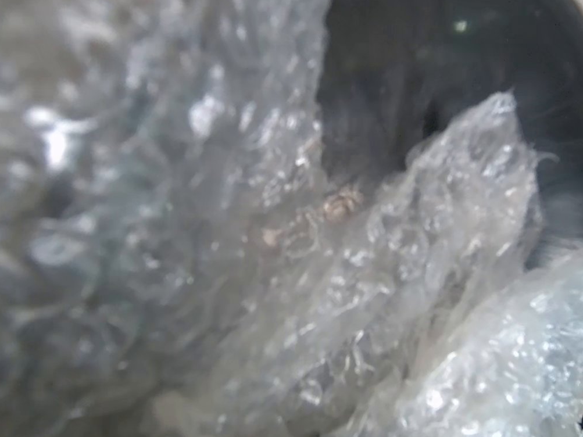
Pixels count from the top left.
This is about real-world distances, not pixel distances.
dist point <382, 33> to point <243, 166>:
1.5 inches
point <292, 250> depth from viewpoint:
3.4 inches
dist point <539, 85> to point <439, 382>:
3.1 inches
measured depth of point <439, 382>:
3.9 inches
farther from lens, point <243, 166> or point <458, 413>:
point <458, 413>
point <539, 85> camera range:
3.7 inches
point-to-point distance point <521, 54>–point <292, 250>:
2.9 inches
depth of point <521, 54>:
3.6 inches
